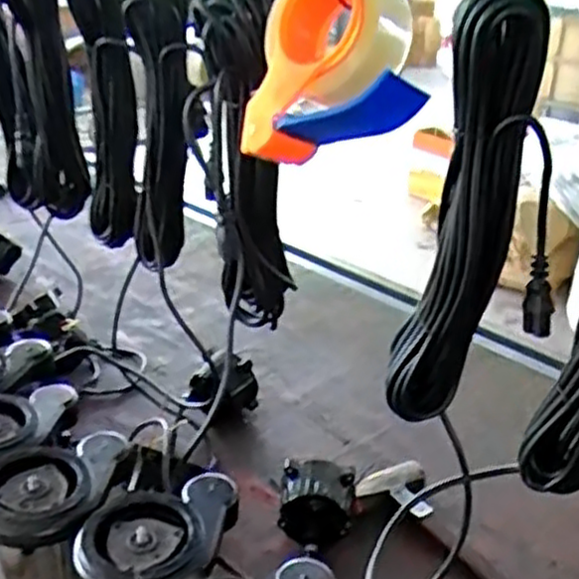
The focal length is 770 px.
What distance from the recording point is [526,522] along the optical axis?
38.16 inches

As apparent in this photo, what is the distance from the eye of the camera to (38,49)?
1.033 meters

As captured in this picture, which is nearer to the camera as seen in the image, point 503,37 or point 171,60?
point 503,37

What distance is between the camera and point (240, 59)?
0.709 meters

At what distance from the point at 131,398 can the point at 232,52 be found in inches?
26.13

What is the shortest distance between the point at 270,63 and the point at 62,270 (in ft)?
3.360

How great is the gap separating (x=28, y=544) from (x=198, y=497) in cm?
16.1

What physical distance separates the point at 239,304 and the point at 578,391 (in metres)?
0.389

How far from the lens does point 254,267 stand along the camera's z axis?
0.804 metres

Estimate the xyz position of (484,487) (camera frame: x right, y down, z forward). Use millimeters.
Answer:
(256, 260, 998)

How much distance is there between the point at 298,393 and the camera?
48.33 inches

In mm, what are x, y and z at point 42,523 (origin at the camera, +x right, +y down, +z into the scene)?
(-230, 218, 710)

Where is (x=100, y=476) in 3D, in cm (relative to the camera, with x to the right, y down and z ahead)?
(-19.2, 19.0, 77.6)

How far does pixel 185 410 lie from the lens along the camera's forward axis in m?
1.091

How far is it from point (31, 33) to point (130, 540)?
2.215 feet

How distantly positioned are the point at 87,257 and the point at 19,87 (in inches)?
26.28

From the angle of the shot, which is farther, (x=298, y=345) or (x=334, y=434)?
(x=298, y=345)

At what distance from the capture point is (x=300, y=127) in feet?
2.021

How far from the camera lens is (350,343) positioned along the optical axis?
56.02 inches

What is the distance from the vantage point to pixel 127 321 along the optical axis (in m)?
1.442

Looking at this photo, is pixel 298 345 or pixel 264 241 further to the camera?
pixel 298 345

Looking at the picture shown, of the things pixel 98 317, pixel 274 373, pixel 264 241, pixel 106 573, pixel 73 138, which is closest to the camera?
pixel 106 573

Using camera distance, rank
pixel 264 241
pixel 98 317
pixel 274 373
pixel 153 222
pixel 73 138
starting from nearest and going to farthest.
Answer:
pixel 264 241
pixel 153 222
pixel 73 138
pixel 274 373
pixel 98 317
